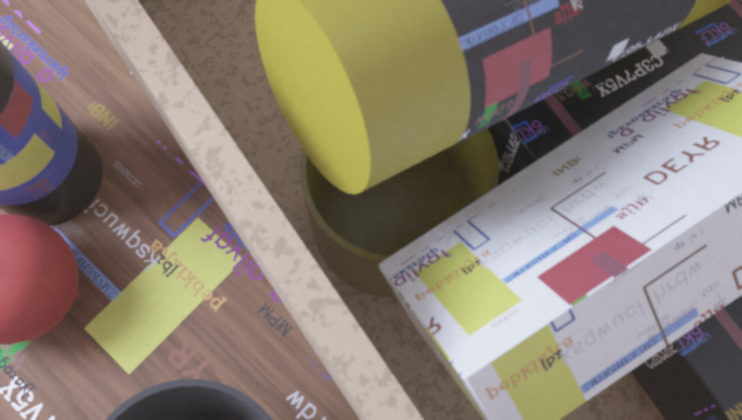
> Depth order question: does pixel (544, 125) come after pixel (288, 90) going away from the camera?
Yes.
> Quick one: depth of pixel (34, 232)?
38.1 cm.
> Based on this photo, what's the distance between pixel (616, 395) and pixel (533, 405)?
16.4 cm.
> Does pixel (62, 315) appear deeper in the image than pixel (533, 405)?
Yes.
> So how far away from us is pixel (479, 388) in this picture?
25.0 cm.
> What's the distance from my viewpoint to pixel (616, 395)?
40.3 cm.
> What is the direct line distance between pixel (34, 232) and pixel (544, 125)?
25.0 cm.
